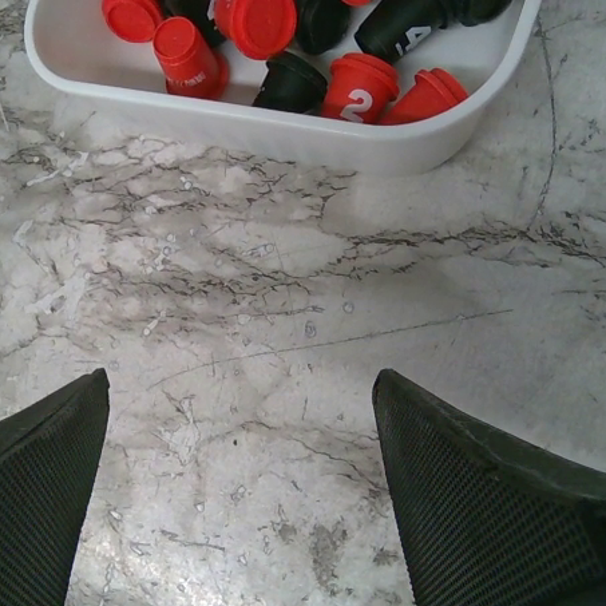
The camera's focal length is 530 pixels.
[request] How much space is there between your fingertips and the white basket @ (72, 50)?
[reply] 25.1 cm.
